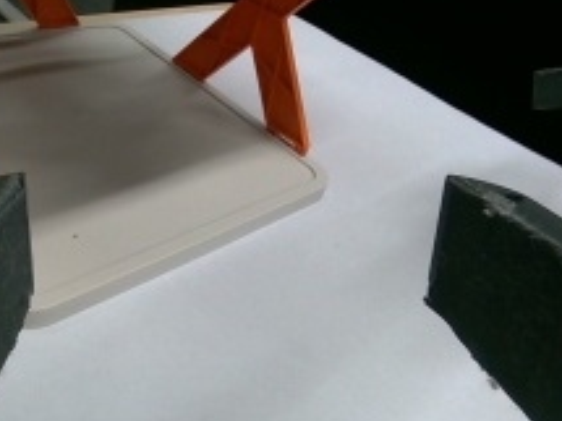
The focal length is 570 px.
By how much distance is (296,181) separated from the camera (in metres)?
0.376

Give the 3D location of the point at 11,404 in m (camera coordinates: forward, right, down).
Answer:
(0.207, -0.103, 0.075)

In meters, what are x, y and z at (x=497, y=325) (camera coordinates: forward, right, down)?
(0.092, 0.031, 0.017)

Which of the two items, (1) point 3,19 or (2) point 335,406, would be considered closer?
(2) point 335,406

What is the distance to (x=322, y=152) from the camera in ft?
1.435

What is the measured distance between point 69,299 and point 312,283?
0.134m

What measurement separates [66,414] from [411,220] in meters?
0.264

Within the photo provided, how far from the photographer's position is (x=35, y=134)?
0.321m

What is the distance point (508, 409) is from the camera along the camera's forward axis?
30.0 cm

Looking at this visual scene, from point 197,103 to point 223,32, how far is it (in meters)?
0.055

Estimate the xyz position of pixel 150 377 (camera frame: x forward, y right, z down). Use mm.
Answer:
(239, -56, 71)

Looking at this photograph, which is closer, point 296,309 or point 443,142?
point 296,309

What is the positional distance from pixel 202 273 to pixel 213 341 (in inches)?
1.67

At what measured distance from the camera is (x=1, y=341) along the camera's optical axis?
8.1cm

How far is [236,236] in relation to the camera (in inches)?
12.76

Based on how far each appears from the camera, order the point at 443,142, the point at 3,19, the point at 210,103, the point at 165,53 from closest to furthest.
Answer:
the point at 210,103
the point at 165,53
the point at 443,142
the point at 3,19

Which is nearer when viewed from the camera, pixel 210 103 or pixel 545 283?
pixel 545 283

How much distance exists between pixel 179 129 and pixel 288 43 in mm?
94

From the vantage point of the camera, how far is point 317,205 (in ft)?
1.247

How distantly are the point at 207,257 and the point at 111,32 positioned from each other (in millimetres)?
260

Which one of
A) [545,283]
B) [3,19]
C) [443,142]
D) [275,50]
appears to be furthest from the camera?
[3,19]

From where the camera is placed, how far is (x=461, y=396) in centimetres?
29.6

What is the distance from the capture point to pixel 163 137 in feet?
1.194
